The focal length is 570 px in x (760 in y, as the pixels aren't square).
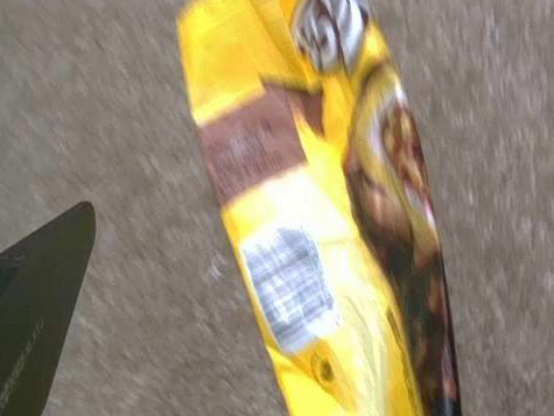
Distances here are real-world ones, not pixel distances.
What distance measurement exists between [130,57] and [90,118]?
2.3cm

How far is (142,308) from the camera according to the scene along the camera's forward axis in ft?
0.670

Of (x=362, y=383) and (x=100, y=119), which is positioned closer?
(x=362, y=383)

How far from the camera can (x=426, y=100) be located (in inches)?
8.08

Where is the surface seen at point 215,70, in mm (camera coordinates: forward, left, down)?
(193, 21, -35)

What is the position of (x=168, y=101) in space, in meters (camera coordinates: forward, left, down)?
(0.216, 0.041, -0.030)

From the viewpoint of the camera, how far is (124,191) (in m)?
0.212

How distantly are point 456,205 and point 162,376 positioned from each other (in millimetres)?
113

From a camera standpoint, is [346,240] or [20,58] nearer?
[346,240]

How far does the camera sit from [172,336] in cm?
20.1

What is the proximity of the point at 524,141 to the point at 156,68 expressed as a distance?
13.8 cm

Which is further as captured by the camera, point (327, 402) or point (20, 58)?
point (20, 58)

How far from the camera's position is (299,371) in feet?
0.595

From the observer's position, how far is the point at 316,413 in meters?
0.176

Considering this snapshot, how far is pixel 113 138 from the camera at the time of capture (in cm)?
21.6

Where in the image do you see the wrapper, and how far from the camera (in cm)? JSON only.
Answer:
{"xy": [316, 251], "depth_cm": 18.0}

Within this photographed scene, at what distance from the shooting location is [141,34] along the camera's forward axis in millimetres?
222

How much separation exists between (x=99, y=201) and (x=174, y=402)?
6.3cm
